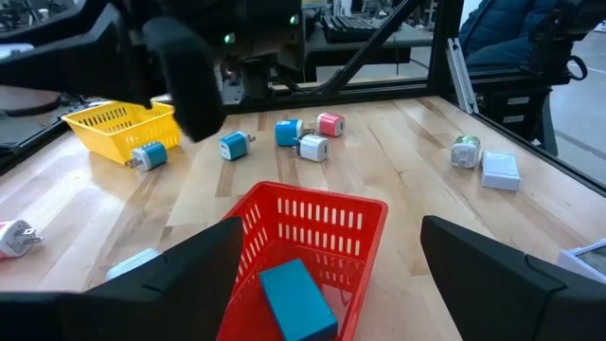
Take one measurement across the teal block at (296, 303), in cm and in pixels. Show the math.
Real span ≈ 3.5 cm
Edges: (274, 314), (321, 293)
Span in the image = √((321 − 274)² + (314 − 293)²) = 51 px
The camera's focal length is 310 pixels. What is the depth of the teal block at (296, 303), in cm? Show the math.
Distance from the camera = focal length × real span ÷ span in the image = 310 × 3.5 ÷ 51 = 21.3 cm
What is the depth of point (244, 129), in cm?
52.1
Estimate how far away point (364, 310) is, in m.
0.221
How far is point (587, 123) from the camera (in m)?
2.266
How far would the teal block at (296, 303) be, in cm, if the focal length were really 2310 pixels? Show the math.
Distance from the camera = focal length × real span ÷ span in the image = 2310 × 3.5 ÷ 51 = 158.5 cm
